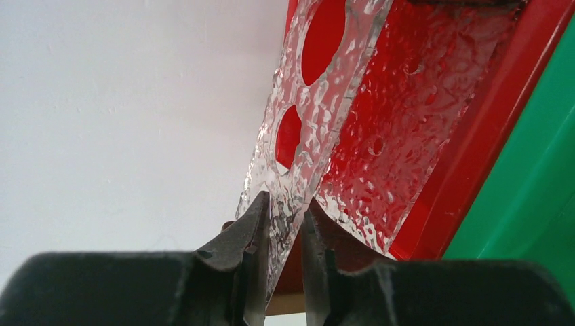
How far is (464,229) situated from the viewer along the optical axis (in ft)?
0.324

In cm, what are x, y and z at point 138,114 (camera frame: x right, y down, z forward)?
(-14.2, -4.6, 27.3)

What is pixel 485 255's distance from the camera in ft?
0.337

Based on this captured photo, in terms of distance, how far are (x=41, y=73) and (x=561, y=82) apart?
297 millimetres

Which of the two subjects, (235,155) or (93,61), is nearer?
(93,61)

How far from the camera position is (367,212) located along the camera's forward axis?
184 mm

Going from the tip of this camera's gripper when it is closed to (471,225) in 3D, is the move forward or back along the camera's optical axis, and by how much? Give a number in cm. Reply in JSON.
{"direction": "back", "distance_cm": 5.2}

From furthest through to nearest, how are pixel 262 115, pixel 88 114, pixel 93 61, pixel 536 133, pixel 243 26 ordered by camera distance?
pixel 262 115 > pixel 243 26 > pixel 88 114 > pixel 93 61 > pixel 536 133

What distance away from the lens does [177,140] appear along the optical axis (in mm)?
310

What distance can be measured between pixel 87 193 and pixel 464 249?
0.326 m

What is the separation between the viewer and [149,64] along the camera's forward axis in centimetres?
25.2

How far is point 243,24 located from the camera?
27.4 centimetres

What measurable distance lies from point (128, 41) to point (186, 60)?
1.92 inches

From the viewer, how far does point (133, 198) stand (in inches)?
12.72

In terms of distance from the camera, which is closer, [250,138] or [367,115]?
[367,115]

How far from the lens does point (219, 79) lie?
0.295 m

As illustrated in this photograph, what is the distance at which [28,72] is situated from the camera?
0.696 feet

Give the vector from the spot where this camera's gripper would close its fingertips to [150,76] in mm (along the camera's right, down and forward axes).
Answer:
(-122, -94, 109)

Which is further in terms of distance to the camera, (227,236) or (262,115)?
(262,115)

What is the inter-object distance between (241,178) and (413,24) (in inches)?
11.20

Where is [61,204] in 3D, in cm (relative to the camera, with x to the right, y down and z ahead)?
(-22.4, 4.0, 28.3)

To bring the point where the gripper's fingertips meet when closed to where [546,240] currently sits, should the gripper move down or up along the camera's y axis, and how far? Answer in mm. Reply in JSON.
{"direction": "down", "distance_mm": 18}

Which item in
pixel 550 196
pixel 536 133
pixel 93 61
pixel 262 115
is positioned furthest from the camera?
pixel 262 115

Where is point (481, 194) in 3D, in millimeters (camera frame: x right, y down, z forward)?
(61, 10, 93)

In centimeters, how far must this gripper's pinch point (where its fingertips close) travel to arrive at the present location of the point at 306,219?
4.5

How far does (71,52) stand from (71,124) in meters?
0.062

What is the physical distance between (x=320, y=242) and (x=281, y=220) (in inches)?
1.88
